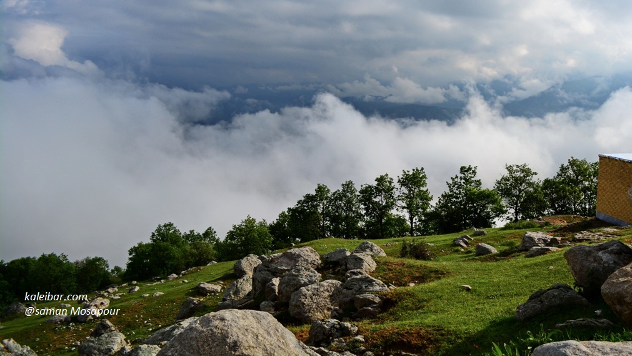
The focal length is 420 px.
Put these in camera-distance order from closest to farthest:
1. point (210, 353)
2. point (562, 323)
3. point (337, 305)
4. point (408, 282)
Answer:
point (210, 353), point (562, 323), point (337, 305), point (408, 282)

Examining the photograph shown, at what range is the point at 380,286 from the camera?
1005 inches

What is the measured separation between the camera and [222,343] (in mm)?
11742

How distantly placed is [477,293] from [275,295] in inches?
503

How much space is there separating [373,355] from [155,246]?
69.7 metres

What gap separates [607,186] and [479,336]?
41238 millimetres

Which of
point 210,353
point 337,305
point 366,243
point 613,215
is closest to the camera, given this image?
point 210,353

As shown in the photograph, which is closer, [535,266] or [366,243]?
[535,266]

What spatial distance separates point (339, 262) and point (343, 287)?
297 inches

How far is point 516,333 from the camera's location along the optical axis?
15.5m

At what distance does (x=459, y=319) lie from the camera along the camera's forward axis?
61.1ft

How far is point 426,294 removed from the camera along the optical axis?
23719 millimetres

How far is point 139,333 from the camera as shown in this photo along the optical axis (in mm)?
32375

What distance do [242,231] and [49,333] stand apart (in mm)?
44068

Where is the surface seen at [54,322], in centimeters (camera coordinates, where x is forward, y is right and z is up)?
(3881, -2400, -1323)

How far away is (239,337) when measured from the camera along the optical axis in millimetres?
11938

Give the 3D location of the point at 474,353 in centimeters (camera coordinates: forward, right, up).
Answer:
(1483, 556, -615)

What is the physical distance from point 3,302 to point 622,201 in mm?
80872

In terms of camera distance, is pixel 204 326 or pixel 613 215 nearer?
pixel 204 326

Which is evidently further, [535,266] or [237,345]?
[535,266]

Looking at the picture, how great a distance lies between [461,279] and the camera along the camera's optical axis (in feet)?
88.9

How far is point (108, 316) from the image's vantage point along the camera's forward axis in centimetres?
3894

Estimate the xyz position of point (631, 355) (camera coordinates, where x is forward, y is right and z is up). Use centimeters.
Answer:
(889, 663, -373)
